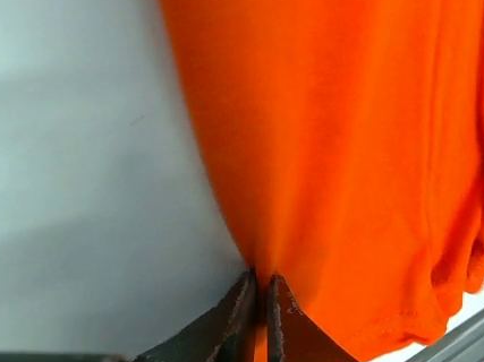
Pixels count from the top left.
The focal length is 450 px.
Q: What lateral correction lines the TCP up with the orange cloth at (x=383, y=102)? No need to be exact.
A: Right by 4 centimeters
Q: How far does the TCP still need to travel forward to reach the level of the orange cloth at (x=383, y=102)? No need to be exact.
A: 6 centimeters
